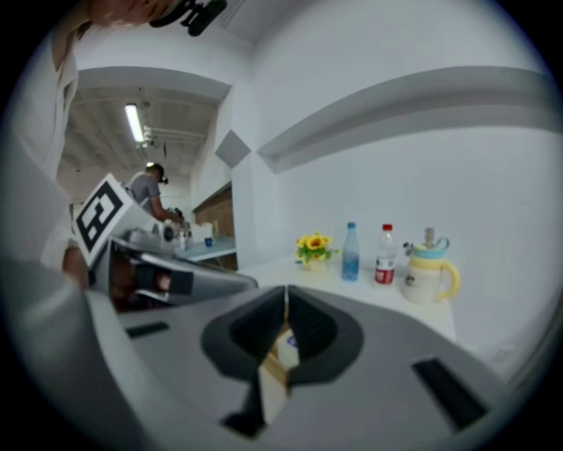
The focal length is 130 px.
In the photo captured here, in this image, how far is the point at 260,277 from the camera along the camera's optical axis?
0.554 metres

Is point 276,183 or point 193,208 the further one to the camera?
point 193,208

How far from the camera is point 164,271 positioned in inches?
3.45

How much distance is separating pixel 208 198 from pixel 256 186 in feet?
6.197

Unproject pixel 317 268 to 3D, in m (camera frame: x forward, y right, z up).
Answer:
(0.561, 0.148, -0.201)

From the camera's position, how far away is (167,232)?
136 mm

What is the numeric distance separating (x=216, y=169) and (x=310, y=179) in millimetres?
1562

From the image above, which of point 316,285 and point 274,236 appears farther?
point 274,236

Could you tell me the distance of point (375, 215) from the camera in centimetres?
49.7

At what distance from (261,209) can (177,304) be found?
811mm

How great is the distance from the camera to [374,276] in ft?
1.503

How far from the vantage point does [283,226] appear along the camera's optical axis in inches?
36.52

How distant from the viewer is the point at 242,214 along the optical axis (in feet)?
3.242

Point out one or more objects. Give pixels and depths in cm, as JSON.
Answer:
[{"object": "pack", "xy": [288, 345], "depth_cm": 15.6}]

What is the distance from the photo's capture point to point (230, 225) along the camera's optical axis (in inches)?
69.05

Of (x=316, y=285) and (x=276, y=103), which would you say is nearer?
(x=316, y=285)

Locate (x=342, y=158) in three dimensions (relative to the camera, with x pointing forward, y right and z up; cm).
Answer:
(57.3, 28.3, 30.6)

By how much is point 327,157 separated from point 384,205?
36.6 centimetres
